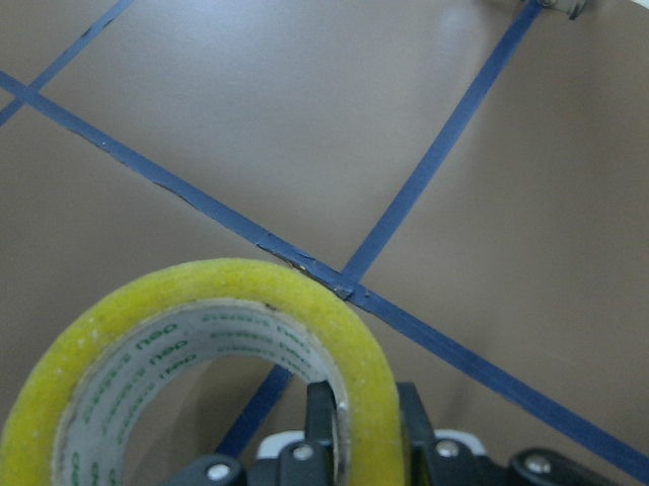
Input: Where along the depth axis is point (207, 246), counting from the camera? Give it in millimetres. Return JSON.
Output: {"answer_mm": 246}
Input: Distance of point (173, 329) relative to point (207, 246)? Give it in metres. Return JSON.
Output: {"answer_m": 0.095}
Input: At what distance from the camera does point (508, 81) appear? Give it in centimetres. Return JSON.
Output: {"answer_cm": 27.0}
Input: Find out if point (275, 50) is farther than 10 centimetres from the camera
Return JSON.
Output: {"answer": true}
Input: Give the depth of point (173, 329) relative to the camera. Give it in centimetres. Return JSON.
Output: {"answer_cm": 15.6}
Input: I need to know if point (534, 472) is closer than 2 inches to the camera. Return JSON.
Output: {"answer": false}
